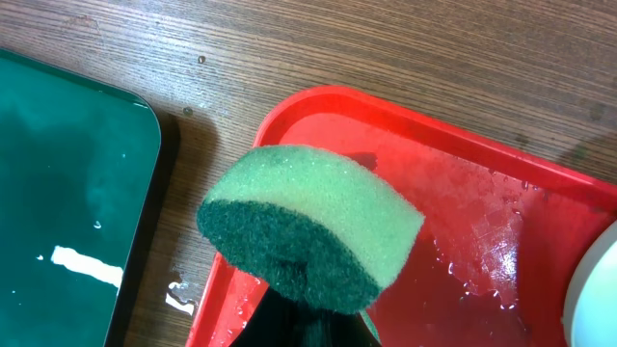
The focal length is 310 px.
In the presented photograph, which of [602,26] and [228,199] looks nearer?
[228,199]

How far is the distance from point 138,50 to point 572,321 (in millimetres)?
329

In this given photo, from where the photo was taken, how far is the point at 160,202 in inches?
8.27

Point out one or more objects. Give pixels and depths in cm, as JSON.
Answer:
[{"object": "sponge", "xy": [308, 226], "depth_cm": 6.3}]

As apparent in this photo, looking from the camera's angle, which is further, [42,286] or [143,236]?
[42,286]

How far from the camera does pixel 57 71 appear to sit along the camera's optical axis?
199 millimetres

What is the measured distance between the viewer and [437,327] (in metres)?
0.218

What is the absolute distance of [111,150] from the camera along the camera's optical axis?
0.210 meters

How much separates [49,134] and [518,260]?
0.330m

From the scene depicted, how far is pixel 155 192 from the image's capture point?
7.53 inches

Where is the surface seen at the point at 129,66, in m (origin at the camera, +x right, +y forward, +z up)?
(-0.120, 0.207, 0.072)

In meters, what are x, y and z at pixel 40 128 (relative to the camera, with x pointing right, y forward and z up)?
(-0.183, 0.210, 0.031)

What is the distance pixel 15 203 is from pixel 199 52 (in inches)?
6.58

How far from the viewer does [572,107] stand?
0.201 m

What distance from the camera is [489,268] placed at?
0.212 m

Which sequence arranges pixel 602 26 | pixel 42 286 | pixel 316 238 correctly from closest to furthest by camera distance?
pixel 316 238
pixel 602 26
pixel 42 286

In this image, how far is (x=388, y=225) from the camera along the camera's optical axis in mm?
70

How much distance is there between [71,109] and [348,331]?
235mm
